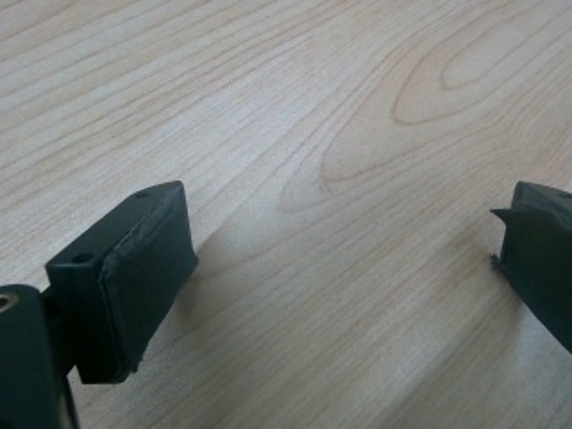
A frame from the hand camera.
(1) how far away is pixel [319, 272] from the camera in this shot
Solution: 99 millimetres.
(2) pixel [422, 295] vs pixel [336, 38], which is further away
Solution: Pixel [336, 38].
(3) is pixel [504, 401] behind pixel [388, 88] depth-wise
Solution: No.
(4) Quick one: depth of pixel [181, 313]?
Solution: 98 millimetres.
(5) Pixel [501, 324] is how far from the camera?
Solution: 90 millimetres.
(6) how far pixel [336, 38] from pixel [388, 88]
Solution: 27 millimetres.
